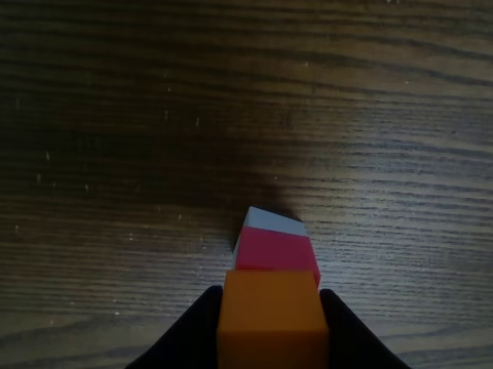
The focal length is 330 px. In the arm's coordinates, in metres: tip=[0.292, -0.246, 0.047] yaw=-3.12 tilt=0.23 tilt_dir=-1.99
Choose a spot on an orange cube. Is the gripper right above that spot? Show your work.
Orange cube: pixel (271, 334)
Spot straight below the gripper: (266, 308)
Offset right in the image ≈ 0.000 m
Offset up in the image ≈ 0.006 m (as if seen from straight overhead; perspective puts the point's pixel below the landing spot)
Image right, in the arm's axes = (cos(yaw), sin(yaw)) = (cos(-3.12), sin(-3.12)) = (-1.000, -0.022)
Image up, in the arm's axes = (-sin(yaw), cos(yaw)) = (0.022, -1.000)
Move = offset right × image right + offset up × image up = 0.000 × (-1.000, -0.022) + 0.006 × (0.022, -1.000) = (0.000, -0.006) m
Goal = tip + move = (0.292, -0.246) + (0.000, -0.006) = (0.292, -0.252) m
Distance to move = √(0.000² + (-0.006)²) = 0.006 m
Lined up (within 0.02 m)? 0.006 < 0.02, so yes
